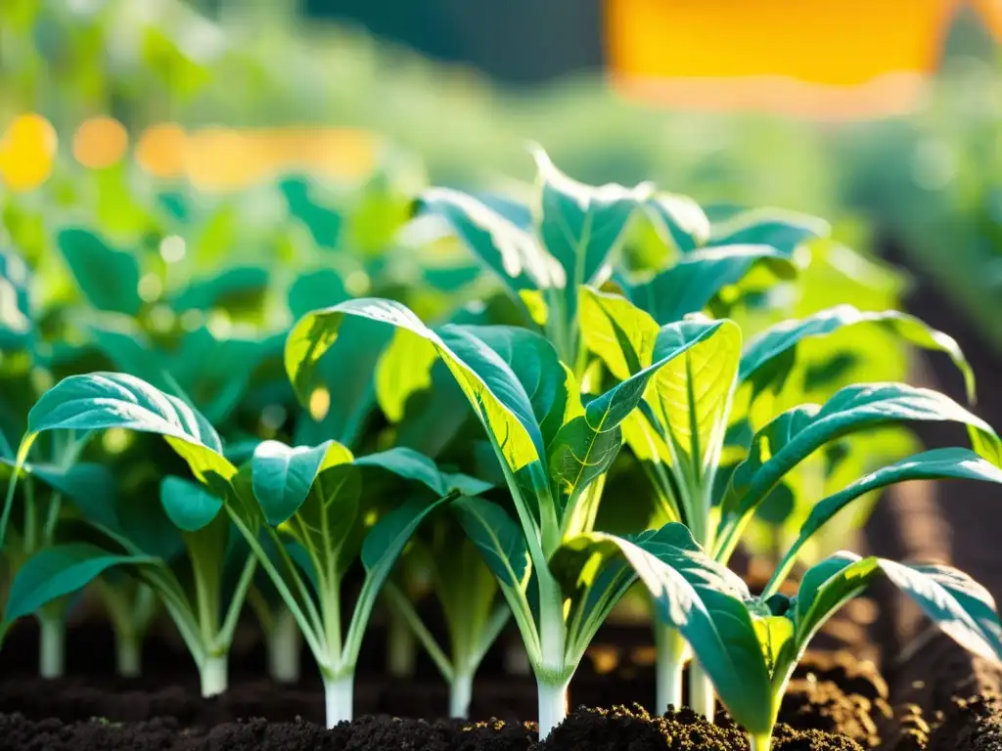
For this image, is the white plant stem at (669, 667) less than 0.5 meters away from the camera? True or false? false
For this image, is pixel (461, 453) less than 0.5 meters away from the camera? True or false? false
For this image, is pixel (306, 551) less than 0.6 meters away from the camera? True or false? false
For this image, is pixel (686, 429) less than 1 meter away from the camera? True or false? true
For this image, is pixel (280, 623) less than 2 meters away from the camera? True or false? true
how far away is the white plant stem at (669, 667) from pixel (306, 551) Taking depth into account, pixel (306, 551) and the white plant stem at (669, 667) are 20.4 centimeters apart.
